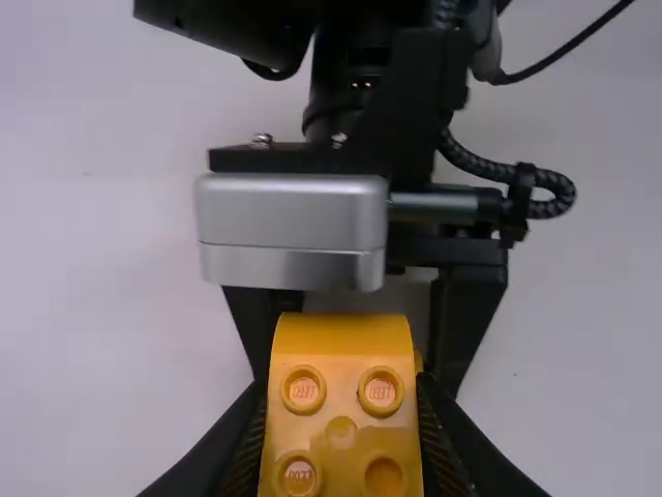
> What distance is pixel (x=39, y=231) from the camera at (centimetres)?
Pixel (x=39, y=231) sits about 25.4 cm away.
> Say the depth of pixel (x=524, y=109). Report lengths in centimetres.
Approximately 26.1 cm.
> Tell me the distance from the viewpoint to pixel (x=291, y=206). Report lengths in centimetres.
I'd say 8.2 cm.
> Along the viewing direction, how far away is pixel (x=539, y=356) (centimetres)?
Looks like 18.3 cm.
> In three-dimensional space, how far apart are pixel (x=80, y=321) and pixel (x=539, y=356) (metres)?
0.235 m
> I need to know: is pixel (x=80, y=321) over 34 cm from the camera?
no
